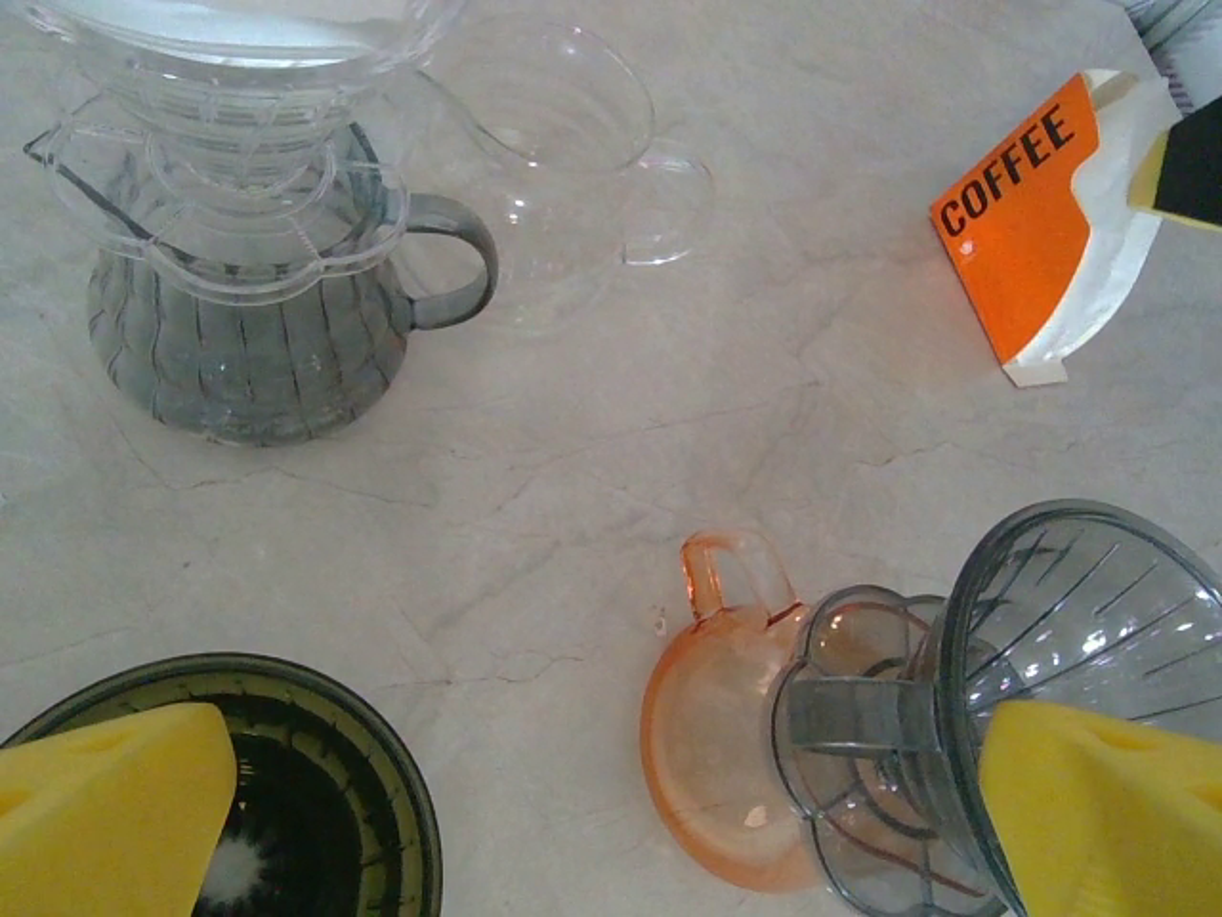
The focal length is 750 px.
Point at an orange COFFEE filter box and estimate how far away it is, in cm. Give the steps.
Location: (1045, 239)
Endpoints: (1005, 140), (1134, 282)
Size in the image = √((1134 - 1005)² + (282 - 140)²) = 192 px
True size ≈ 10.4 cm
Depth = focal length × true size / size in the image = 750 × 10.4 / 192 = 40.6 cm
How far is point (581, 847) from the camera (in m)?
0.264
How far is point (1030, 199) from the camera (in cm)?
40.8
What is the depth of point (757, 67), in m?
0.477
